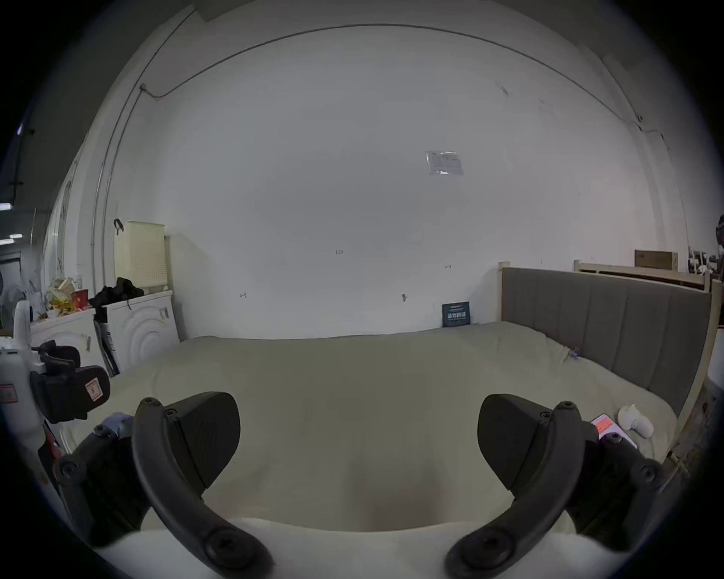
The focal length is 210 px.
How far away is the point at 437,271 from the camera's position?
45.52 inches

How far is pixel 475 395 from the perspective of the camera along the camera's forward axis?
19.18 inches

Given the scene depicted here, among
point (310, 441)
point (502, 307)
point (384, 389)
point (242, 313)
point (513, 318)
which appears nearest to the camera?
point (310, 441)

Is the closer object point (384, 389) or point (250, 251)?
point (384, 389)

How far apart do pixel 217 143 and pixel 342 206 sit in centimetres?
114.0

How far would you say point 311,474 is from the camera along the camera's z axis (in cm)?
30.0

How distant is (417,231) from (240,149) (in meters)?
1.307

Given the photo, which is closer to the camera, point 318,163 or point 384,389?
point 384,389

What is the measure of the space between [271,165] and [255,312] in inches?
36.40

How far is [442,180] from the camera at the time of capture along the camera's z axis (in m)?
1.091

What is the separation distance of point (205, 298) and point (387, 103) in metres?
1.779

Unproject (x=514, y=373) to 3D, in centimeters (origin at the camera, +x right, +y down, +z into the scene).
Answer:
(47.6, 26.1, 52.9)

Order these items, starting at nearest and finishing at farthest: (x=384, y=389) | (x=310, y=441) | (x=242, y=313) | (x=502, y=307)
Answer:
(x=310, y=441)
(x=384, y=389)
(x=502, y=307)
(x=242, y=313)

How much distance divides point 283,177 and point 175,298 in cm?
123.1

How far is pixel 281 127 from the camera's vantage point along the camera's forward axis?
1.076 meters

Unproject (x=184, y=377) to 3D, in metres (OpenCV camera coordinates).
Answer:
(-0.731, 0.360, 0.631)

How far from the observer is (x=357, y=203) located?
3.694ft

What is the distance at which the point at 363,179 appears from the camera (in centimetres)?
110.8

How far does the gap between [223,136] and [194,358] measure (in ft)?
4.977

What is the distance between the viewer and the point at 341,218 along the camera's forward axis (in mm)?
1139

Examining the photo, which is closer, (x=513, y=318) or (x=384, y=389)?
(x=384, y=389)

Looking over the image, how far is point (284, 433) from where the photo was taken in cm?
41.5

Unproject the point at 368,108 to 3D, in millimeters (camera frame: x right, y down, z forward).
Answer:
(43, -1153, 1039)
